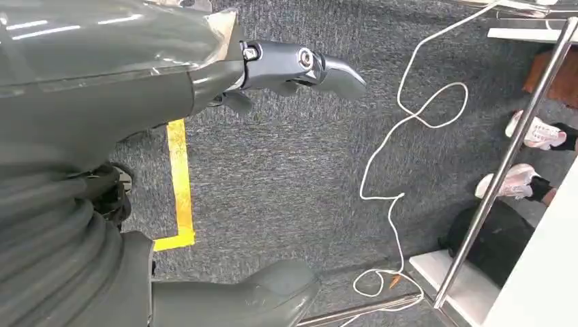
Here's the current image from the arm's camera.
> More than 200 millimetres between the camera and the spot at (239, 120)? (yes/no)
yes
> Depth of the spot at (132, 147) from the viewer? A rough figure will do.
49 centimetres
